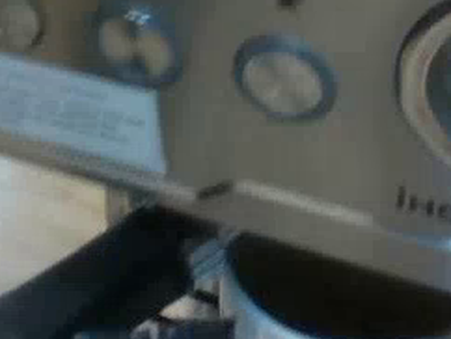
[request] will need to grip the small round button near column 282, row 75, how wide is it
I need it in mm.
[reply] About 18 mm.
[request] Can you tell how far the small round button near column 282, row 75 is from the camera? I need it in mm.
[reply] About 207 mm.
